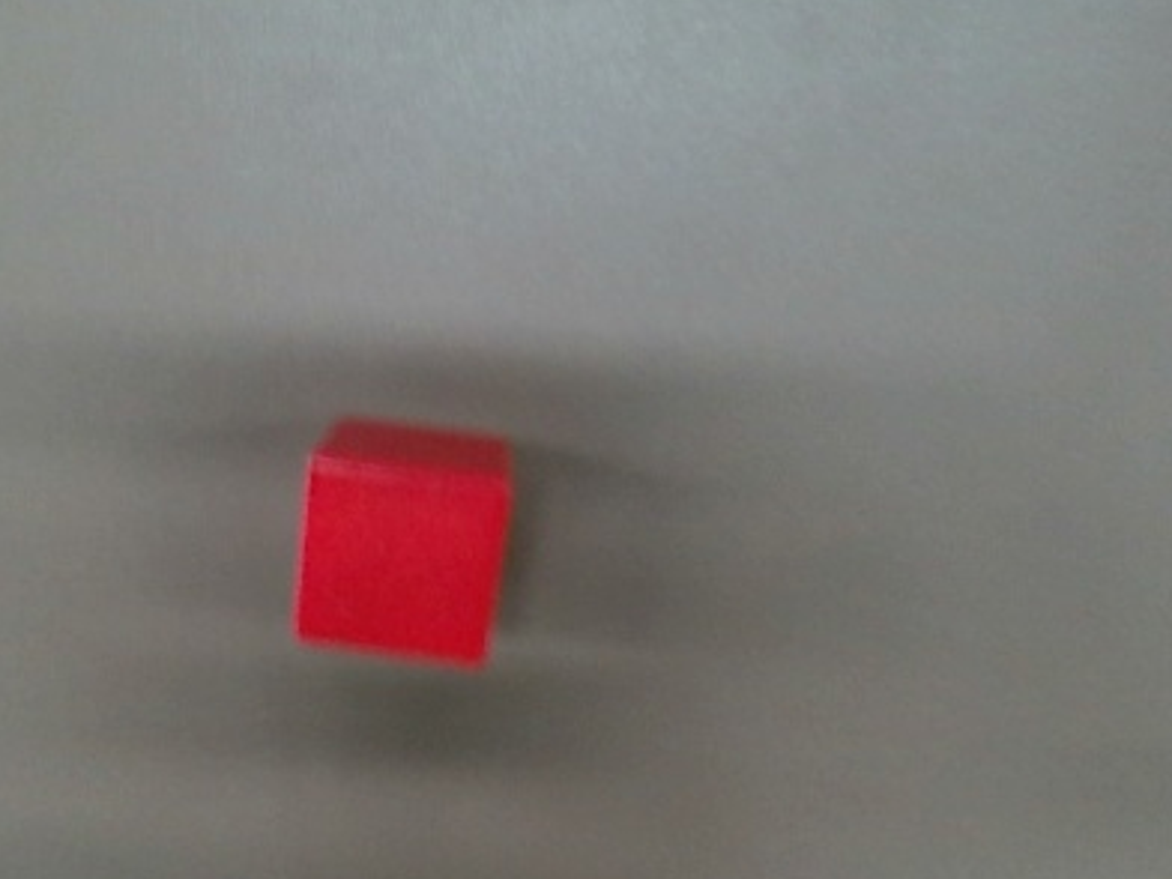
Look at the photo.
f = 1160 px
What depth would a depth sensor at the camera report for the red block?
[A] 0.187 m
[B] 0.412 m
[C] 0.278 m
[C] 0.278 m
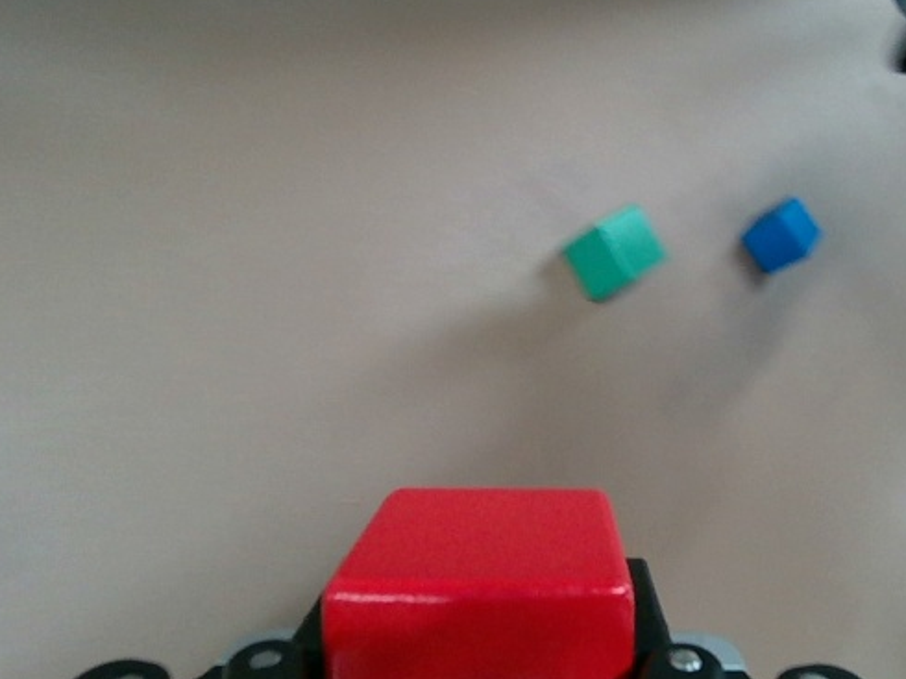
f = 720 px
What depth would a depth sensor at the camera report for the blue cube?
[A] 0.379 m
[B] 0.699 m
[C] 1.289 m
[B] 0.699 m
